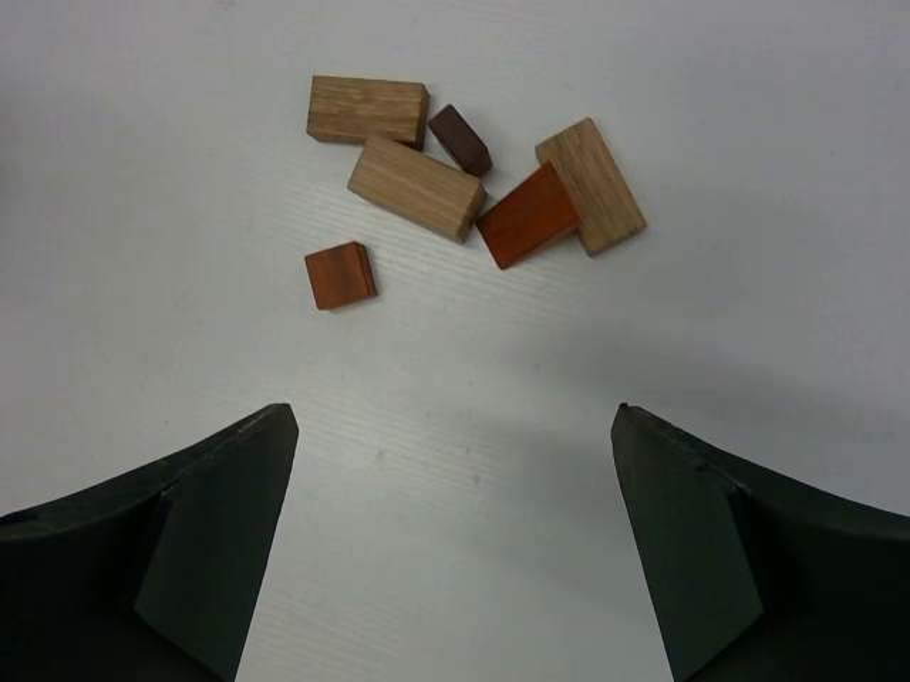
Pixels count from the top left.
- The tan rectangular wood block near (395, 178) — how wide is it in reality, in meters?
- 0.030 m
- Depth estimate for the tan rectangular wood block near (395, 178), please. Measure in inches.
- 10.4 in
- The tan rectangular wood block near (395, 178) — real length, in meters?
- 0.061 m
